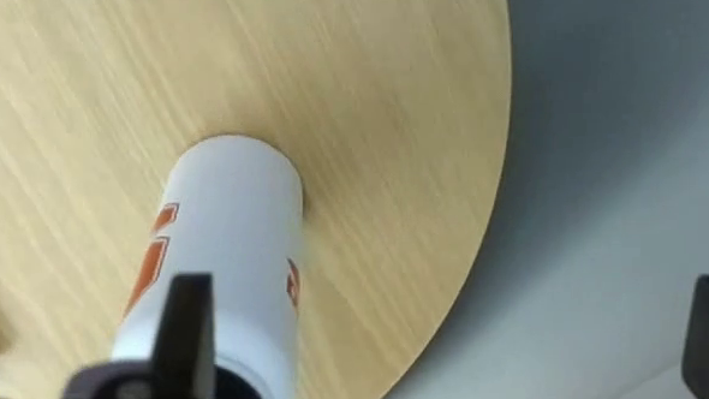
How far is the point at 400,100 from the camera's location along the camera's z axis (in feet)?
1.85

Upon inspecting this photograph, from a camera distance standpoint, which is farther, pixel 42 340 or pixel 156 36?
pixel 42 340

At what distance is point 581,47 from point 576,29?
1.92 inches

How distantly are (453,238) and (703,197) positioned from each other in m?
0.17

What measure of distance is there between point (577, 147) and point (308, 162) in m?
0.29

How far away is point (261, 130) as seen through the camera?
22.47 inches

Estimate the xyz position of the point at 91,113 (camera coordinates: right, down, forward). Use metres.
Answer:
(-0.171, -0.056, 0.561)

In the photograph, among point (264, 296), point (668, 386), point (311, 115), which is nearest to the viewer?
point (264, 296)

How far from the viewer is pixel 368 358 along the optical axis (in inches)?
26.24

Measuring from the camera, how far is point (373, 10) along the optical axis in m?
0.54

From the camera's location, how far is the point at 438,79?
559 millimetres

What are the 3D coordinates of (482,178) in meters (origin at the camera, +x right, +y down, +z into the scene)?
(0.084, -0.014, 0.595)

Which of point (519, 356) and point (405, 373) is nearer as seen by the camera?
point (519, 356)

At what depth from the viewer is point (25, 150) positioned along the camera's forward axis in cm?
57.3

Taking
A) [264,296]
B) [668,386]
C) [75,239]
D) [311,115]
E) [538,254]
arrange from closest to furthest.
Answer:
[264,296] → [668,386] → [311,115] → [75,239] → [538,254]

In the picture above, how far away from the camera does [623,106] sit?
2.542 ft

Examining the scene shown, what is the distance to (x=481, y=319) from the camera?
2.307ft

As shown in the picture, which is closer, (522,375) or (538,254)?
(522,375)

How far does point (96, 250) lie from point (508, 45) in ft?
1.02

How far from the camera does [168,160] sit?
579 mm

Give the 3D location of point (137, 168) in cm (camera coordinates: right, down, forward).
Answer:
(-14.6, -2.1, 58.1)

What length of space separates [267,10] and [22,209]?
0.733 ft

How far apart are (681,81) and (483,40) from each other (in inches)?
10.58
